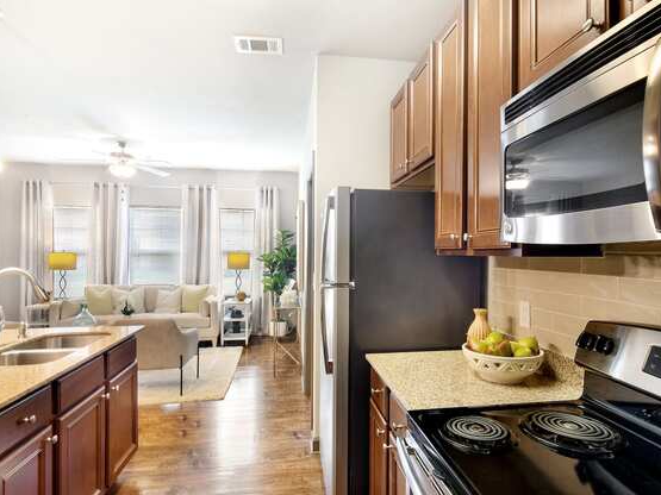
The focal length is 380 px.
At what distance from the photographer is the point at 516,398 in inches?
48.7

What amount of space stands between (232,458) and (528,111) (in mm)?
2670

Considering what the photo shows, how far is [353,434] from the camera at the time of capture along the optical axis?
1.80m

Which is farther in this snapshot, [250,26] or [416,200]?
[250,26]

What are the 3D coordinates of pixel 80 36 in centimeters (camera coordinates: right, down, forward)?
(-156, -132, 243)

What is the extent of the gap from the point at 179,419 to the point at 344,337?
2.14 m

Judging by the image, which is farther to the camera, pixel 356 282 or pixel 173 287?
pixel 173 287

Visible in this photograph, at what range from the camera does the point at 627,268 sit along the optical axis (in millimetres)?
1113

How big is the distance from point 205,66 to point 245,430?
109 inches

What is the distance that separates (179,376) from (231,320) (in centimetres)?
155

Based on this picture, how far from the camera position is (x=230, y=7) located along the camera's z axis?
211 cm

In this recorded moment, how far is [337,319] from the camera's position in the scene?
1794 millimetres

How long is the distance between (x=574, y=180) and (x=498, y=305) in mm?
1045

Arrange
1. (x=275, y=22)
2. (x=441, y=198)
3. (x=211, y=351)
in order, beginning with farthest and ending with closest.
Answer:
(x=211, y=351), (x=275, y=22), (x=441, y=198)

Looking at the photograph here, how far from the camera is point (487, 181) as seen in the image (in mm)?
1264

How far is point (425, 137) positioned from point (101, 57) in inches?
93.2

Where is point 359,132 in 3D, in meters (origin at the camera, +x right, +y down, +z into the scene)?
(0.20, -0.79, 2.60)

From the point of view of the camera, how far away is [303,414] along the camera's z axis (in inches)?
127

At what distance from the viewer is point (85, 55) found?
2.67 metres

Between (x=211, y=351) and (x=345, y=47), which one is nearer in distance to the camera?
(x=345, y=47)

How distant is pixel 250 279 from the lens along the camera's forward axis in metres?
6.40

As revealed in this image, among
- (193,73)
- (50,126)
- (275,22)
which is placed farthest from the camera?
(50,126)

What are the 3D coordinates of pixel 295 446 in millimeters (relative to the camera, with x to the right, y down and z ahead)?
(-243, 1422, 2707)
